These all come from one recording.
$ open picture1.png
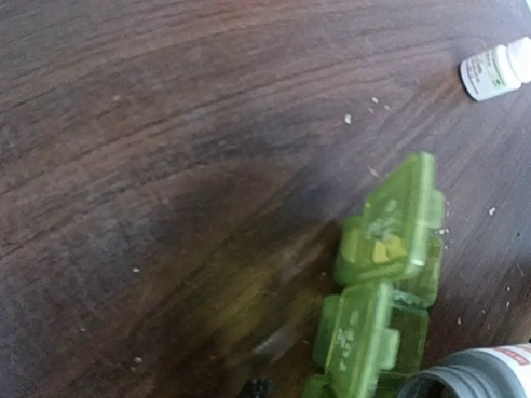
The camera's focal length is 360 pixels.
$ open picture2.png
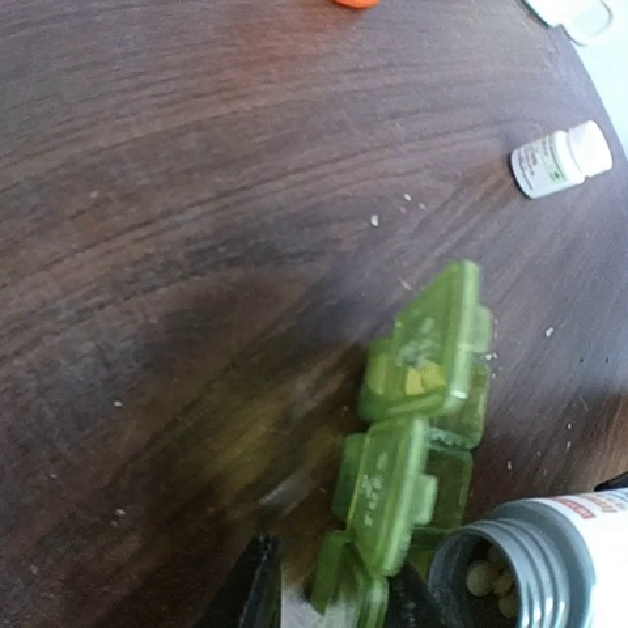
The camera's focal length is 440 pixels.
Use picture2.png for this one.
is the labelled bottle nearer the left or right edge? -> right
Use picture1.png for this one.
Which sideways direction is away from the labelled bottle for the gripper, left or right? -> left
